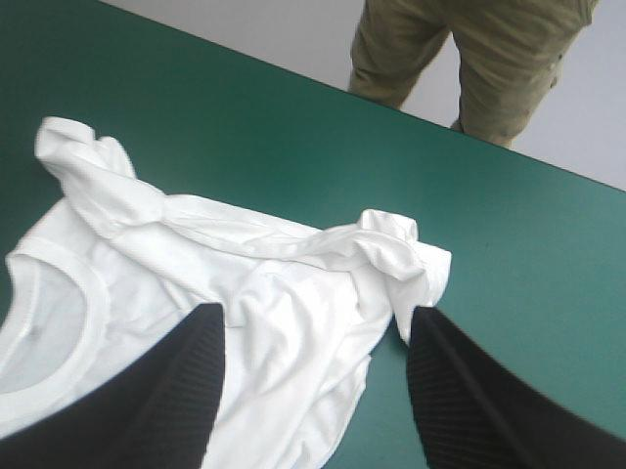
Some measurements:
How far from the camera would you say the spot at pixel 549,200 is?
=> 56.4 cm
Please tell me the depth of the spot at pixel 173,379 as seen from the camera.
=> 8.4 cm
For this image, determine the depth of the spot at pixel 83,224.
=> 53.5 cm
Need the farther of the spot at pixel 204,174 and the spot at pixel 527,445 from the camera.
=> the spot at pixel 204,174
